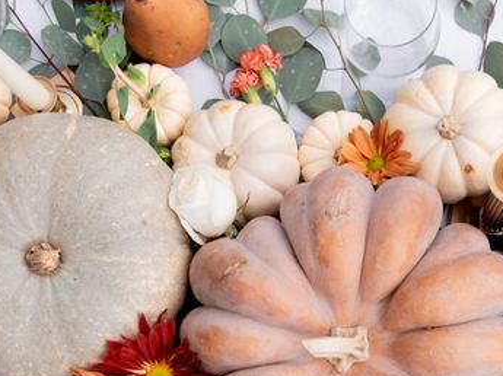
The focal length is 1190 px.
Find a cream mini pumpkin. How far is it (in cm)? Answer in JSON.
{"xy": [454, 127], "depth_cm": 102.7}
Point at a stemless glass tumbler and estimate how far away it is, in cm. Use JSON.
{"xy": [390, 16], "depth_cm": 110.0}
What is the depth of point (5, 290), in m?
0.982
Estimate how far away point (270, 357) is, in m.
0.964
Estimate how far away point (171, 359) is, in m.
0.991
